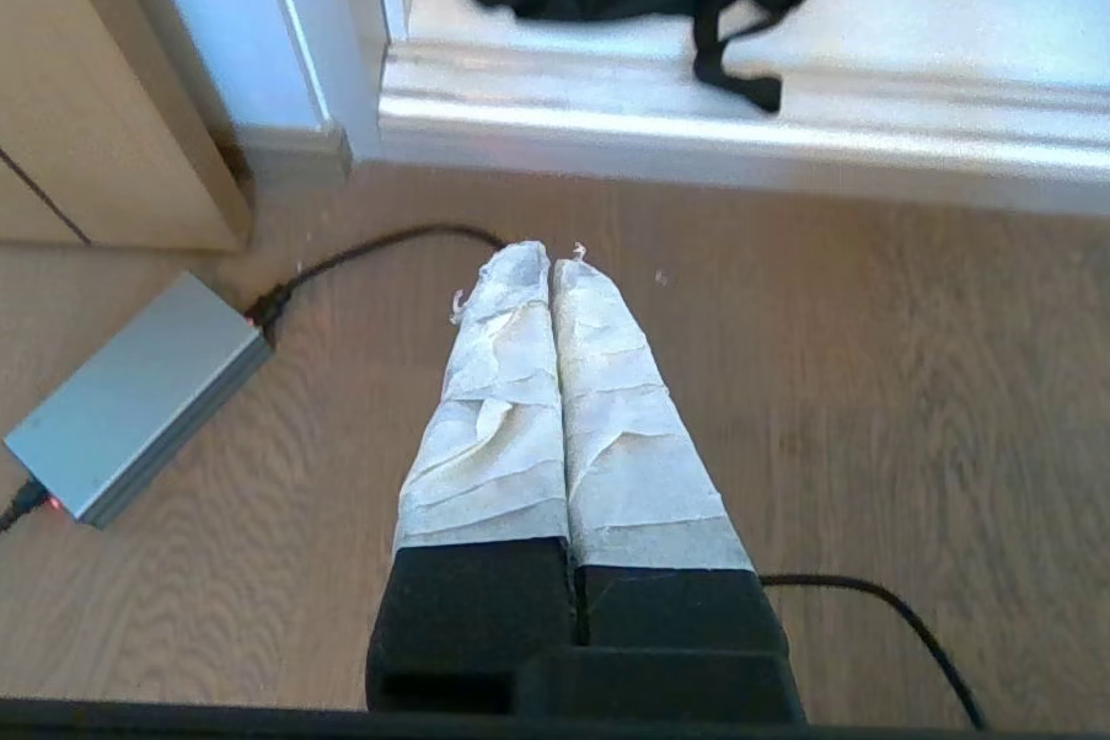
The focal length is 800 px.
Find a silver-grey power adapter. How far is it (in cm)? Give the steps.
Location: (117, 418)
Edge pixels: (46, 489), (235, 311)
Size in pixels = √((235 − 46)² + (489 − 311)²) = 260 px
Real size ≈ 21.8 cm
Distance = focal length × real size / size in pixels = 800 × 21.8 / 260 = 67.1 cm
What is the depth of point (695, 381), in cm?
75.1
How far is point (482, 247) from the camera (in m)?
0.806
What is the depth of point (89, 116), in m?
0.586
